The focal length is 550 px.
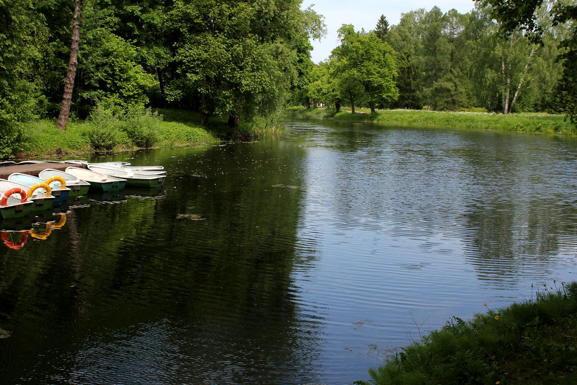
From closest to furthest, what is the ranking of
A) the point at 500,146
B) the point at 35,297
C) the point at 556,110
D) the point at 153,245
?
the point at 35,297 < the point at 153,245 < the point at 500,146 < the point at 556,110

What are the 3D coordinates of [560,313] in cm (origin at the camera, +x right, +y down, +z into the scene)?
(362, 161, 753)

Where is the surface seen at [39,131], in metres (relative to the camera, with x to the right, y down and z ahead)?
(-12.75, -3.12, 27.76)

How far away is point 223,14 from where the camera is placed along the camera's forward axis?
1533 inches

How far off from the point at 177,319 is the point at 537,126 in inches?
2435

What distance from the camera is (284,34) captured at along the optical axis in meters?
43.0

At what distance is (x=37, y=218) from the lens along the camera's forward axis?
53.2ft

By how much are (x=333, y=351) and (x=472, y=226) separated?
394 inches

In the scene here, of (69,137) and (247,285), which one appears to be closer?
(247,285)

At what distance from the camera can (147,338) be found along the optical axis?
826cm

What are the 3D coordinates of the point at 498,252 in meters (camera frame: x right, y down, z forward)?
(5.15, 1.47, 13.77)

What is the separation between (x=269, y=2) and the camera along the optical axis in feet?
131

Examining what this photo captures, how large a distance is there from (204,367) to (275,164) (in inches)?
906

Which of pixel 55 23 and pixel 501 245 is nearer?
pixel 501 245

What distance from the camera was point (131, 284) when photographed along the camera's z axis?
35.0 feet

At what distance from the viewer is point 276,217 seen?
56.3 feet

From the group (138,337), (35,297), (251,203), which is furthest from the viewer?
(251,203)

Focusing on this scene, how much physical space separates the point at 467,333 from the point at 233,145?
33972 millimetres

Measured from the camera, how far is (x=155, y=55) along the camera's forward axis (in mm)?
40291

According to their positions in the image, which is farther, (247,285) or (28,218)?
(28,218)

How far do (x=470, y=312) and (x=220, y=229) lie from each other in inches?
305

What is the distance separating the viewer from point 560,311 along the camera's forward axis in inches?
297

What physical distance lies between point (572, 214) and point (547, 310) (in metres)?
12.5
